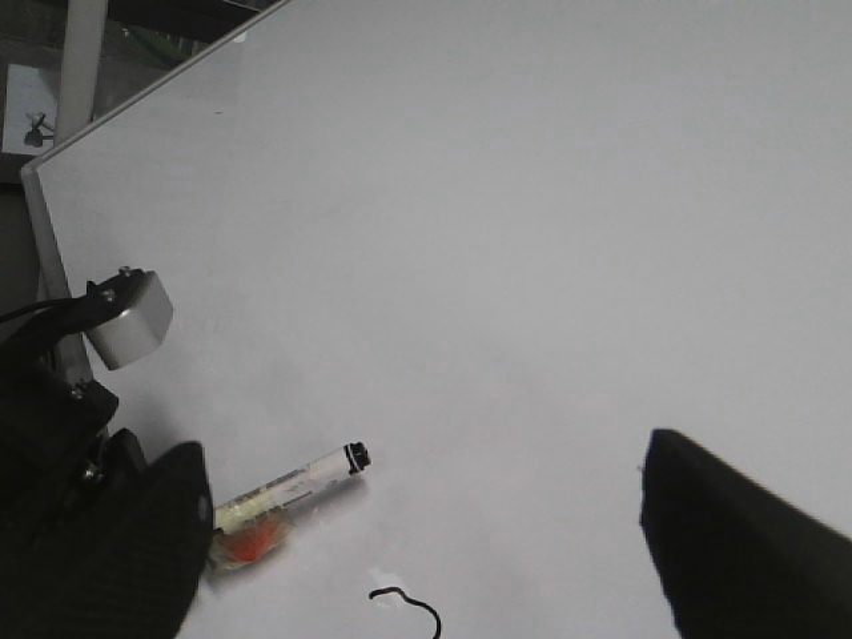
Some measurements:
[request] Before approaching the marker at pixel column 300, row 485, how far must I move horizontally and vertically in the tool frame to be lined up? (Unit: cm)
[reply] The gripper should go 6.9 cm left and 14.5 cm down.
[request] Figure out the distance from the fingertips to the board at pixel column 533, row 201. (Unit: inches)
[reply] The board at pixel column 533, row 201 is 13.9 in away.
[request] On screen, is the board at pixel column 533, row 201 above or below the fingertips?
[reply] The board at pixel column 533, row 201 appears above the fingertips in the image.
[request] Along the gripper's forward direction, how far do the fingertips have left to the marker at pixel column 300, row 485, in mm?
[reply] Approximately 200 mm.
